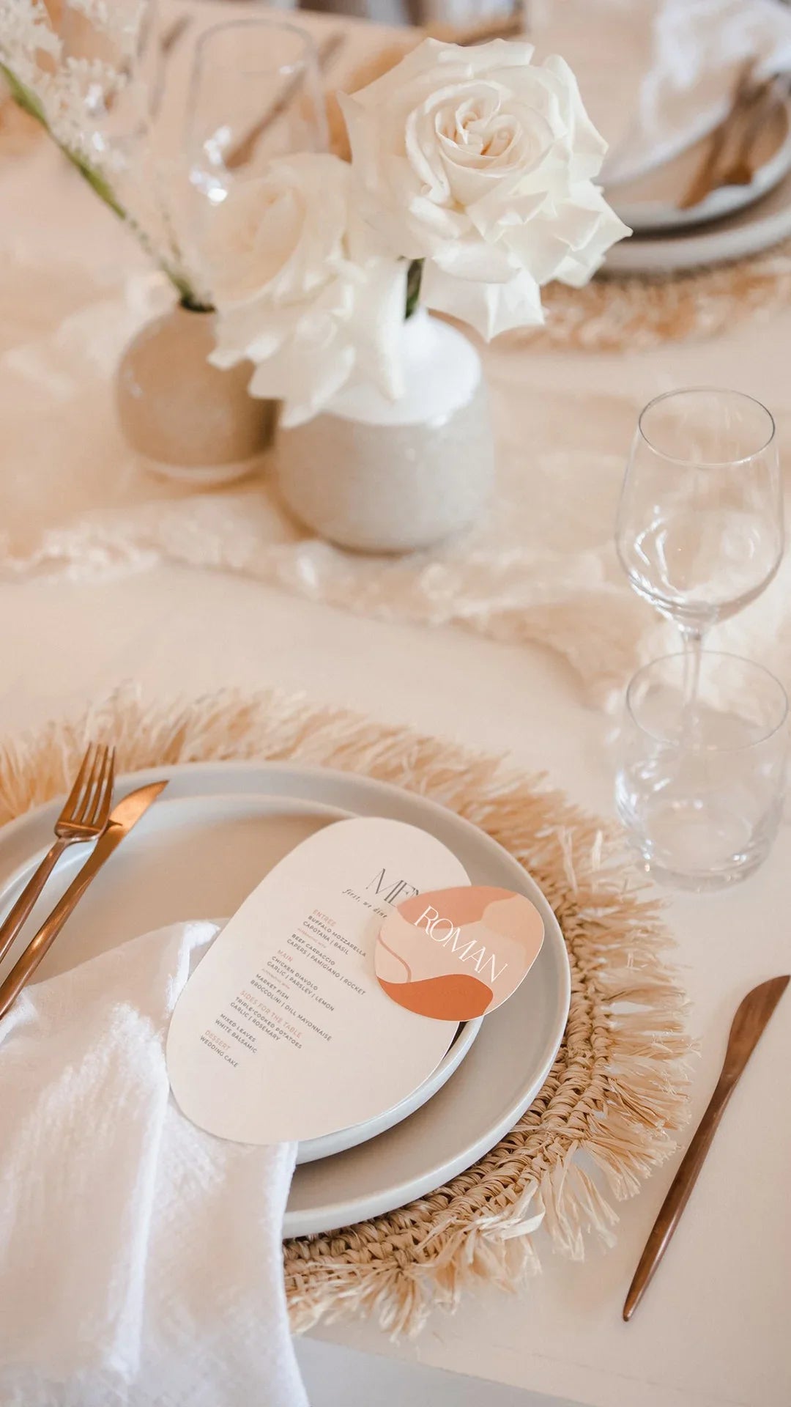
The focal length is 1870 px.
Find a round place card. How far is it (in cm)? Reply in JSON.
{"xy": [308, 992], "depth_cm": 88.9}
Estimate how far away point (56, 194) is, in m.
1.55
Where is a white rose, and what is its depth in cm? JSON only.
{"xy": [482, 177], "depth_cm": 95.9}
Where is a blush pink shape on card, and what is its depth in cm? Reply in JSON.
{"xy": [458, 950], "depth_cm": 89.8}
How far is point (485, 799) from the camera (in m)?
1.01
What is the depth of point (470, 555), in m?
1.20
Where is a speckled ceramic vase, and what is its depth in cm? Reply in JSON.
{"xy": [397, 451], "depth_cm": 113.4}
